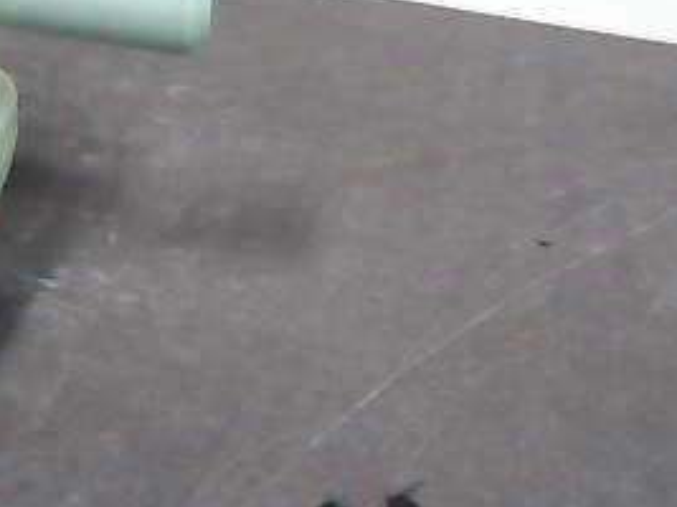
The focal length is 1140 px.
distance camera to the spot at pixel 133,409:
34 centimeters
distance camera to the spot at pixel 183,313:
38 centimeters
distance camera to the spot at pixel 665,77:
66 centimeters
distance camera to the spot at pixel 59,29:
32 centimeters
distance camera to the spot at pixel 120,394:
34 centimeters
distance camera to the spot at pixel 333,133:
53 centimeters
